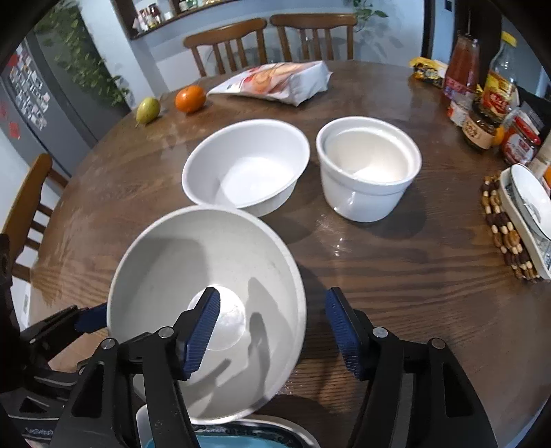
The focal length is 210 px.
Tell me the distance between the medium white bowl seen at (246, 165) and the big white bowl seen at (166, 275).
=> About 5.3 inches apart.
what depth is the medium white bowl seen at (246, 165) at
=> It's 8.4 inches away.
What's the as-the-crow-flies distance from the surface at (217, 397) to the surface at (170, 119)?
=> Close to 18.0 inches.
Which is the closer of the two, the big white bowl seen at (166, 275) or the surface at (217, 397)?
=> It looks like the surface at (217, 397) is nearer.
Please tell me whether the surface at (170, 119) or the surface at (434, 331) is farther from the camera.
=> The surface at (170, 119) is the more distant one.
